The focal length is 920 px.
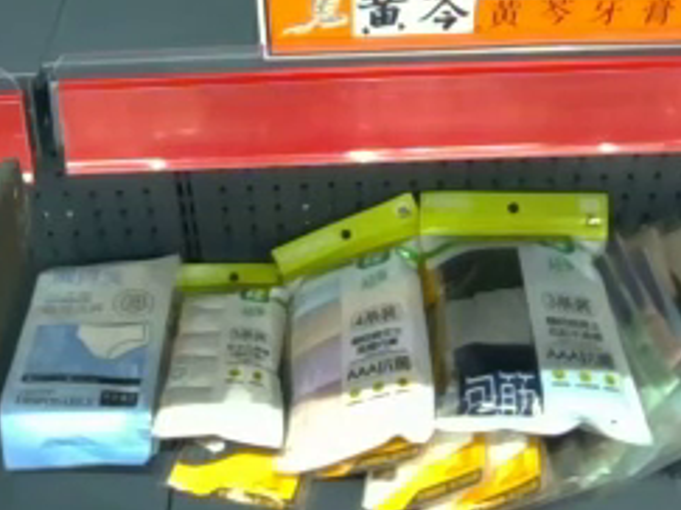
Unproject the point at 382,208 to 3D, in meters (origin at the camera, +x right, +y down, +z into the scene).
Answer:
(0.035, -0.039, 0.790)

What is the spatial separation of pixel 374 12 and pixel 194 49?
0.075 metres

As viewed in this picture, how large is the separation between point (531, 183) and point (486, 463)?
277 millimetres

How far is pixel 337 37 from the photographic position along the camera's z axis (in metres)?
0.362

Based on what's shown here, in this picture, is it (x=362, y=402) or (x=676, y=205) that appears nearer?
(x=362, y=402)

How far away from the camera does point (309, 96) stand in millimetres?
368

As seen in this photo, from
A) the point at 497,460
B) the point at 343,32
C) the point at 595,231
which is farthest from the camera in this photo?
the point at 595,231

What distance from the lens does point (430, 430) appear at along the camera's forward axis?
66.9 cm

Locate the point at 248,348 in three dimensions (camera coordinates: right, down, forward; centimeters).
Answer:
(-7.7, 7.8, 76.3)

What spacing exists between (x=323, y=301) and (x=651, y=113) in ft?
1.366

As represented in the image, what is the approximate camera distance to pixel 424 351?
71.1cm

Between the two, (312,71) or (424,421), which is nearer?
(312,71)

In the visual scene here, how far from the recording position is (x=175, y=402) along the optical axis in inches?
28.29

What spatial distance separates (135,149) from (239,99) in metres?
0.048

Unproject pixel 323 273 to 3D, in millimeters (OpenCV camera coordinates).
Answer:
(-15, 16, 788)

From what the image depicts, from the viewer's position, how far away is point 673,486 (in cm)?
73.3

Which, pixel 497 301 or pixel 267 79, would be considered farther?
pixel 497 301

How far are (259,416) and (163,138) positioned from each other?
0.384 metres

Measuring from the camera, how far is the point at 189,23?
39.3 cm

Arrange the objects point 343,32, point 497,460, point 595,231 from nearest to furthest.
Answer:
point 343,32
point 497,460
point 595,231

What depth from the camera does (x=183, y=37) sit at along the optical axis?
15.13 inches

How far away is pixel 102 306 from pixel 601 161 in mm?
458

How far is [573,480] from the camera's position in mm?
675
